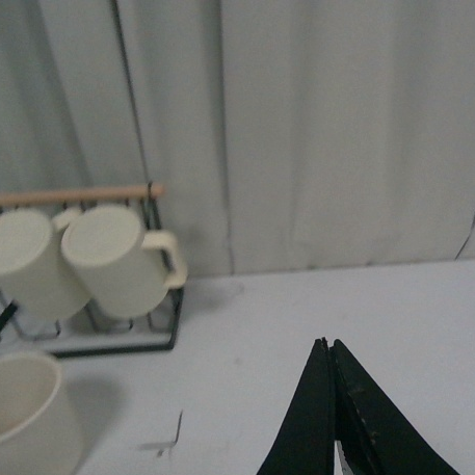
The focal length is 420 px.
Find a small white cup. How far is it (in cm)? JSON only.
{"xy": [15, 249], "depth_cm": 37.1}
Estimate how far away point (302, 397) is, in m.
0.077
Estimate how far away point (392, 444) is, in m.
0.065
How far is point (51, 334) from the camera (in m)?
0.494
